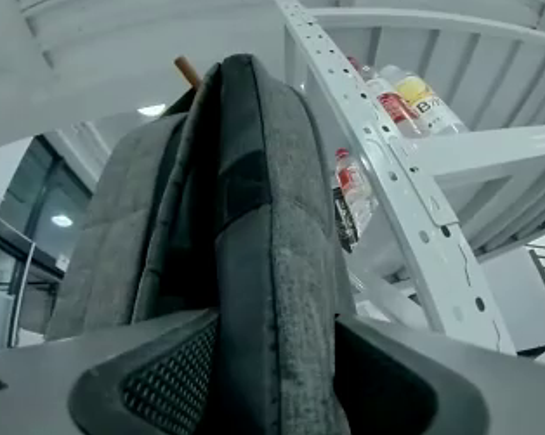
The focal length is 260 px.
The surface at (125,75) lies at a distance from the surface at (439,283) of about 1.596 meters.
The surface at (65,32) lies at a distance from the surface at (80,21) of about 0.123 meters.
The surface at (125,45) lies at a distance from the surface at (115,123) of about 2.382 meters.
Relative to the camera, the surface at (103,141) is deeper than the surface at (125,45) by 2.191 meters.
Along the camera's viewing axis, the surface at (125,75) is 1.191 meters out.
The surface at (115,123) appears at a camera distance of 3.158 meters.
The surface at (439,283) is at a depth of 0.160 meters.
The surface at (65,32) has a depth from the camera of 1.033 meters.
